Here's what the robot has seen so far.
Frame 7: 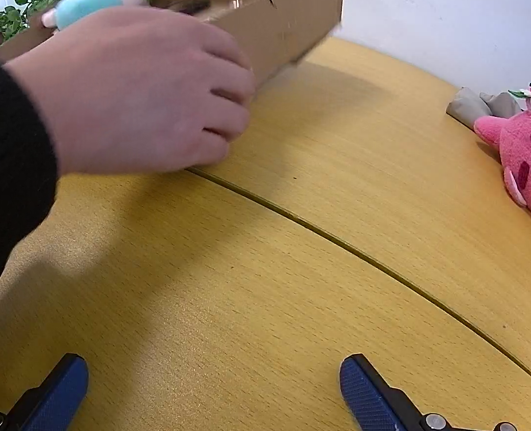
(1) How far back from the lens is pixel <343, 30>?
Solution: 29.4 inches
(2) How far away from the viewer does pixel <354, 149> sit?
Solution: 9.4 inches
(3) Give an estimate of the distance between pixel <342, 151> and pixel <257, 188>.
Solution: 3.6 inches
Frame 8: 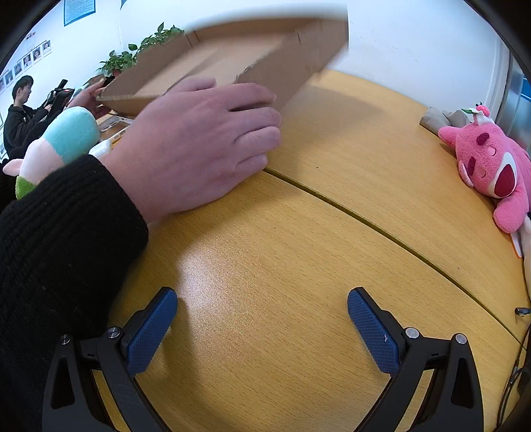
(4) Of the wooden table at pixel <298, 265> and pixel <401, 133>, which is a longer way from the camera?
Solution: Pixel <401, 133>
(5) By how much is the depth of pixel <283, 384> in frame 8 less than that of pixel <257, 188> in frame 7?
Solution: 4.0 inches
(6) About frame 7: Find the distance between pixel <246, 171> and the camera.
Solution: 7.8 inches
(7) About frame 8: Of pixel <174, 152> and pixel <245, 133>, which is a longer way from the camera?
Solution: Pixel <245, 133>
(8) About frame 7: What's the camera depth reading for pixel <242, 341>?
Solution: 4.5 inches
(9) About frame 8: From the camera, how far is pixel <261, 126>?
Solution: 5.6 inches
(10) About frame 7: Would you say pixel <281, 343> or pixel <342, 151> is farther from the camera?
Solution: Pixel <342, 151>
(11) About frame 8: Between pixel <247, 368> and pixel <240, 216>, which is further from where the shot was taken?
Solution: Pixel <240, 216>
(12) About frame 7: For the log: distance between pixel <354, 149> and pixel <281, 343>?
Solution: 7.0 inches
